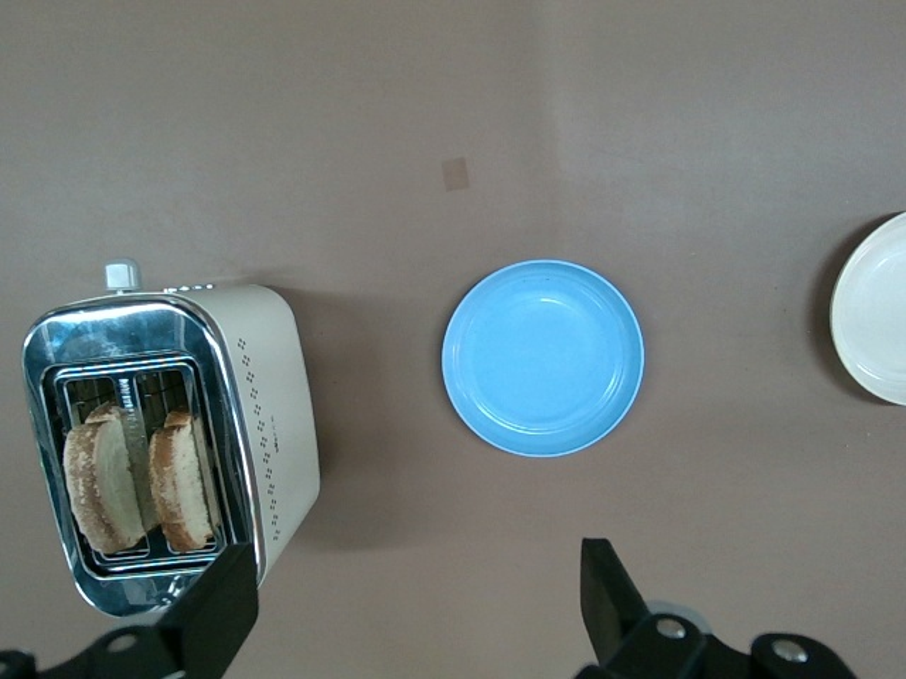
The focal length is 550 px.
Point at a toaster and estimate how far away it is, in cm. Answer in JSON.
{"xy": [213, 352], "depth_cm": 38.8}
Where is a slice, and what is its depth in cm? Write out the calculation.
Position in the image: (177, 488)
Edges: (165, 421), (189, 549)
Span in the image = √((189 - 165)² + (549 - 421)²) = 130 px
Real span ≈ 9.2 cm
Distance = focal length × real span / span in the image = 550 × 9.2 / 130 = 38.9 cm
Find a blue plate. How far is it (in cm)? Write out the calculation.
Position in the image: (542, 360)
Edges: (442, 358), (643, 358)
Span in the image = 643 - 442 = 201 px
Real span ≈ 20.1 cm
Distance = focal length × real span / span in the image = 550 × 20.1 / 201 = 55.0 cm
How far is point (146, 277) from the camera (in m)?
0.563
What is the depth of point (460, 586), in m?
0.609
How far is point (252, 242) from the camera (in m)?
0.556
